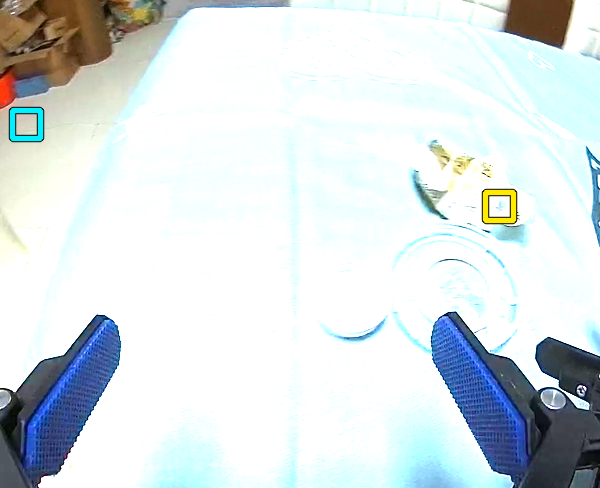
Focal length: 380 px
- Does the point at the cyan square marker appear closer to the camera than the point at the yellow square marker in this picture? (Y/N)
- N
